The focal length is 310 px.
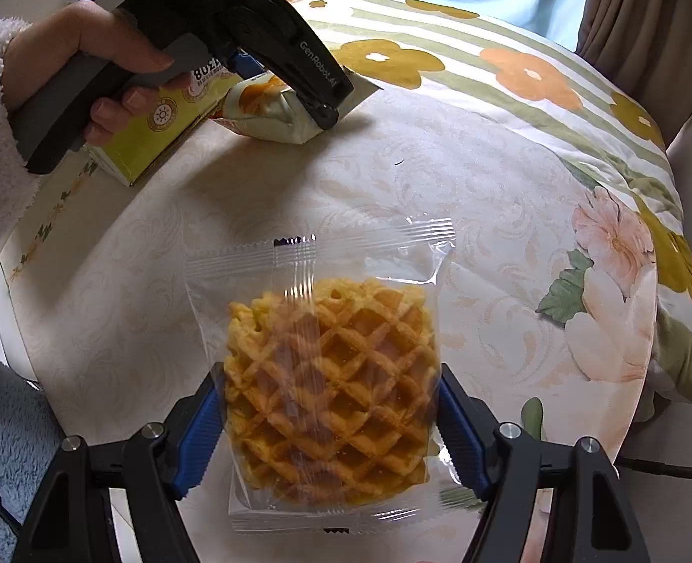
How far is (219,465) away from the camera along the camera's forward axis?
13.5 cm

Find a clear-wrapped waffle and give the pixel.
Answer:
[328, 387]

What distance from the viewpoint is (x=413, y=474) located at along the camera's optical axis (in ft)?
0.289

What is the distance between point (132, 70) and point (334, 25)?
2.834 ft

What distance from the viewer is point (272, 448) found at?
0.087 metres

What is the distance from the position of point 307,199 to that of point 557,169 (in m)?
0.210

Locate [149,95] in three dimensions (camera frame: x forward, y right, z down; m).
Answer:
(0.125, -0.110, -0.108)

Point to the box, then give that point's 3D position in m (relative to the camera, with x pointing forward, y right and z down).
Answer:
(148, 142), at (0.202, -0.165, -0.120)

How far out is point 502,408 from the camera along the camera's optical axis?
14.2 centimetres

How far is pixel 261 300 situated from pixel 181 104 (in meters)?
0.223

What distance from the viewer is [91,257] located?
0.198 metres

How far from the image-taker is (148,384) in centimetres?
15.7

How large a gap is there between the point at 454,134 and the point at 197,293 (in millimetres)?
221

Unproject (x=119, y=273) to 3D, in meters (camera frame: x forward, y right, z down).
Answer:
(0.189, -0.172, -0.007)

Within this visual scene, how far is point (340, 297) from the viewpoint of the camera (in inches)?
3.99

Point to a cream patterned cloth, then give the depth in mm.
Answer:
[379,187], 202 mm

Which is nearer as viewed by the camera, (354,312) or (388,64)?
(354,312)

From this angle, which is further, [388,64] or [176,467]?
[388,64]

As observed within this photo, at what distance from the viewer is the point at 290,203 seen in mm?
201

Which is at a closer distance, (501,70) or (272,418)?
(272,418)
